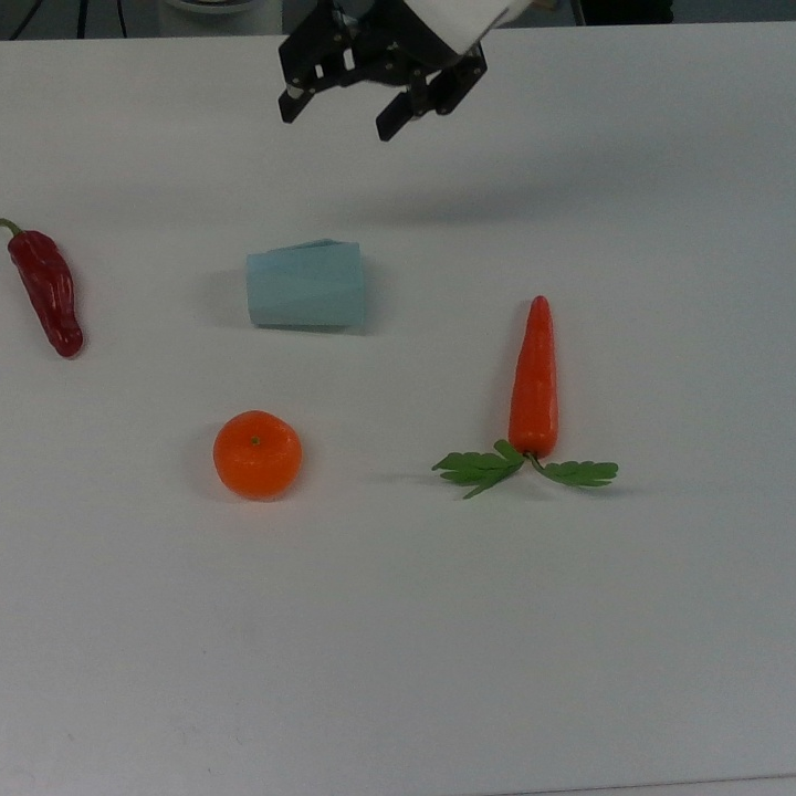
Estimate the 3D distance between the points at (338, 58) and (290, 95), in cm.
4.5
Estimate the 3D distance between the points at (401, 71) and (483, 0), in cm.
13.6
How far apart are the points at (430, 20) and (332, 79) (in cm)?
13.1
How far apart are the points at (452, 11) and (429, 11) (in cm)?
1.4
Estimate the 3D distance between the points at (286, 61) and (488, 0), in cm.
16.5
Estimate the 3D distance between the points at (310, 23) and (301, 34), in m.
0.011
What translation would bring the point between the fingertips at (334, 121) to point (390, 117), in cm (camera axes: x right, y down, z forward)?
4.5, -0.5, 0.9
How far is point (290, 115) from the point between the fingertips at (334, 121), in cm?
5.0
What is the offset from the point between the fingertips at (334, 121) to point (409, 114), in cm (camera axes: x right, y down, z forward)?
5.8, -0.3, -0.9
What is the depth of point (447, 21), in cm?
57.9
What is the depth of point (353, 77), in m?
0.703
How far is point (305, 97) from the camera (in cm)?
72.5
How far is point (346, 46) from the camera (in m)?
0.714
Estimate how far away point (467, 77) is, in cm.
73.4
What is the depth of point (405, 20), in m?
0.649
